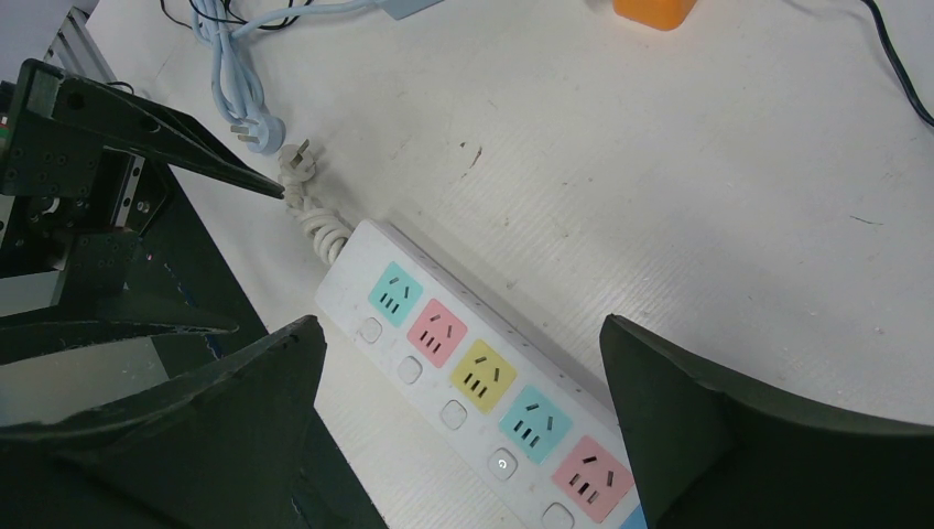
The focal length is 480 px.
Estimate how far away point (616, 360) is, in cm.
13.6
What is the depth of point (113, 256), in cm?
26.8
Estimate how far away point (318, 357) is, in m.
0.147
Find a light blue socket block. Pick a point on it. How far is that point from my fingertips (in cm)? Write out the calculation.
Where the fingertips would meet: at (463, 326), depth ≈ 14.9 cm
Light blue socket block: at (536, 427), depth ≈ 27.1 cm
Forward = object depth − fingertip depth = 27.1 − 14.9 = 12.2 cm
Right of the fingertips ≈ 4.1 cm
Down from the fingertips ≈ 7.2 cm
Total distance = √(forward² + right² + down²) = √(12.2² + 4.1² + 7.2²) = 14.7 cm
